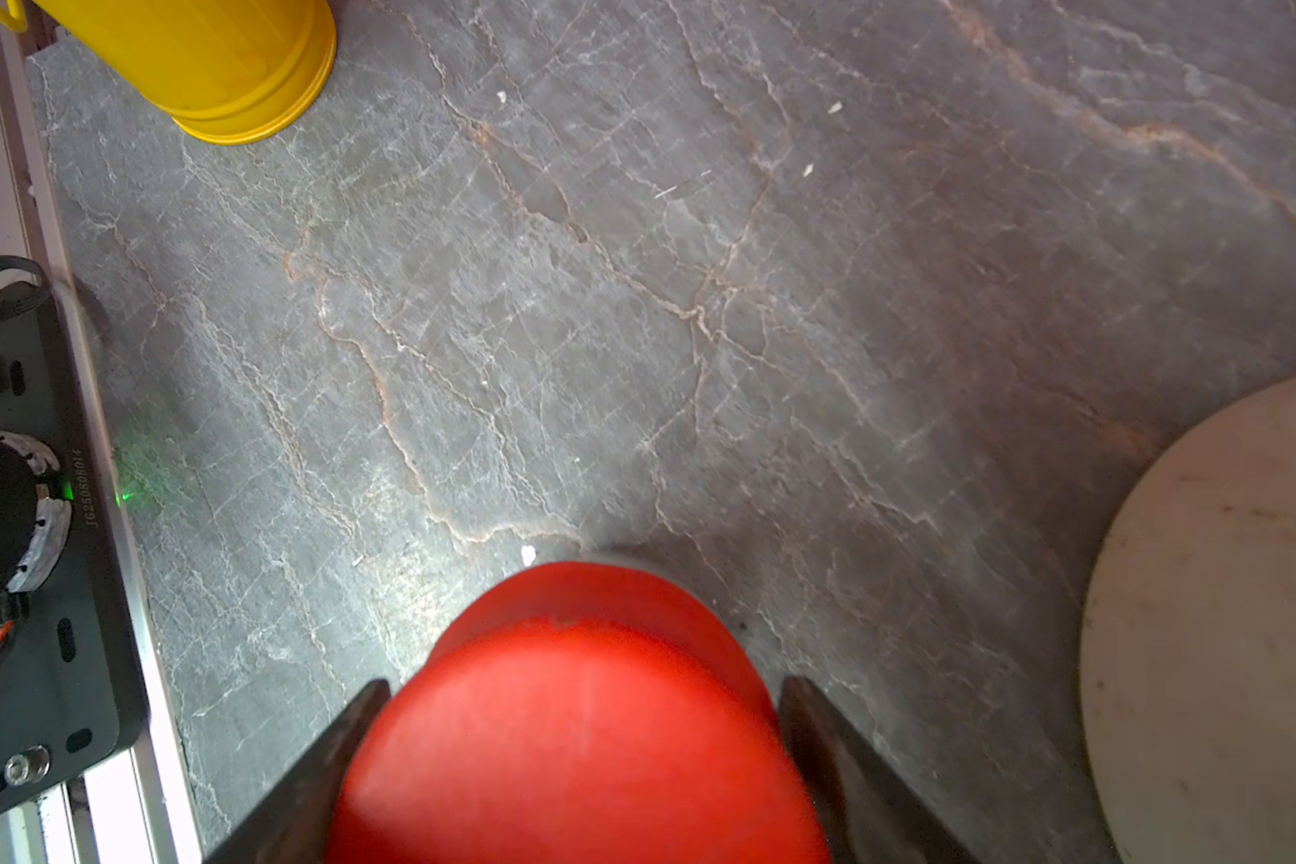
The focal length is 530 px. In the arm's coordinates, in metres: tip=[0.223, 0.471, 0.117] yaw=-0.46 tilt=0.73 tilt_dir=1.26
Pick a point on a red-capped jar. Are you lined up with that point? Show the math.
Red-capped jar: at (572, 777)
Spot straight below the gripper: (583, 717)
Error right in the image ~ 0.003 m
Error up in the image ~ 0.001 m
Image right, in the arm's axes = (cos(yaw), sin(yaw)) = (cos(-0.46), sin(-0.46)) = (0.896, -0.444)
Image up, in the arm's axes = (-sin(yaw), cos(yaw)) = (0.444, 0.896)
Move = error right * image right + error up * image up = 0.003 * (0.896, -0.444) + 0.001 * (0.444, 0.896) = (0.003, 0.000) m
Goal = tip + move = (0.223, 0.471) + (0.003, 0.000) = (0.226, 0.471) m
Length of the move = sqrt(0.003**2 + 0.000**2) = 0.003 m
Lined up (within 0.02 m)? 0.003 < 0.02, so yes
